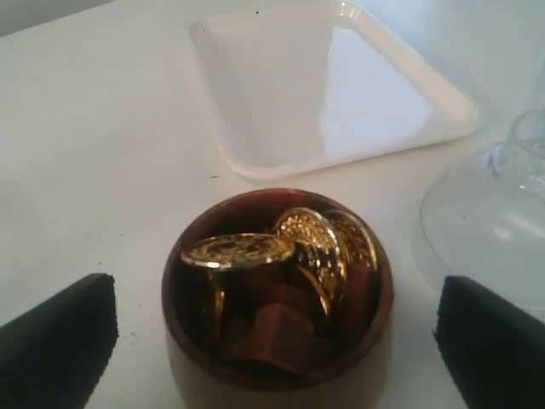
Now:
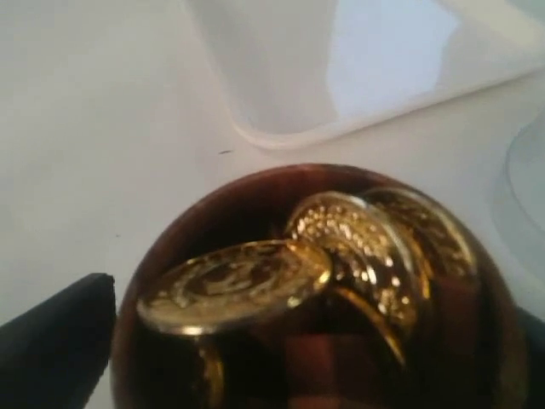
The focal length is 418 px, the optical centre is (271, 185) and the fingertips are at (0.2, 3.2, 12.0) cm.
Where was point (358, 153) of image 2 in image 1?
[322, 186]
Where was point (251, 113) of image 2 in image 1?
[239, 148]
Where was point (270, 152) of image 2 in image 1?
[251, 180]
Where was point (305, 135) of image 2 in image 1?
[280, 169]
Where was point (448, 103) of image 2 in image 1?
[397, 154]
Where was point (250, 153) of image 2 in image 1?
[235, 180]
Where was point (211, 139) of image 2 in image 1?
[204, 166]
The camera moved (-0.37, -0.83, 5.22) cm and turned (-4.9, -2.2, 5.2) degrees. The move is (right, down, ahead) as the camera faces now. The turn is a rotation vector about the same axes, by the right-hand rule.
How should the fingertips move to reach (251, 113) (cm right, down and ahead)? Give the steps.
In image 1: (239, 148)
Lens distortion: small
With the camera's turn undone = (239, 148) rotated by (4.9, 2.2, -5.2) degrees = (250, 114)
Parallax in x = 250 - 251 = -1 px, too small to triangulate
Depth by eye ≈ 22.1 cm
Right of the camera = (x - centre x) · depth / focal length = (251 - 271) · 22.1 / 418 = -1.1 cm
Down from the camera = (y - centre y) · depth / focal length = (113 - 185) · 22.1 / 418 = -3.8 cm
From the fingertips = (right, down, depth) - fingertips = (-1.1, -3.8, 22.1) - (0.2, 3.2, 12.0) = (-1.3, -7.0, 10.1) cm
Between the fingers? no
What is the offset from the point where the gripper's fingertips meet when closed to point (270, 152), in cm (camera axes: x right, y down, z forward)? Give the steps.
In image 1: (251, 180)
Lens distortion: small
With the camera's turn undone = (251, 180) rotated by (4.9, 2.2, -5.2) degrees = (265, 145)
Parallax in y = 145 - 152 = -7 px, too small to triangulate
Depth by eye ≈ 20.1 cm
Right of the camera = (x - centre x) · depth / focal length = (270 - 271) · 20.1 / 418 = 0.0 cm
Down from the camera = (y - centre y) · depth / focal length = (152 - 185) · 20.1 / 418 = -1.6 cm
From the fingertips = (right, down, depth) - fingertips = (0.0, -1.6, 20.1) - (0.2, 3.2, 12.0) = (-0.2, -4.8, 8.1) cm
Between the fingers? no
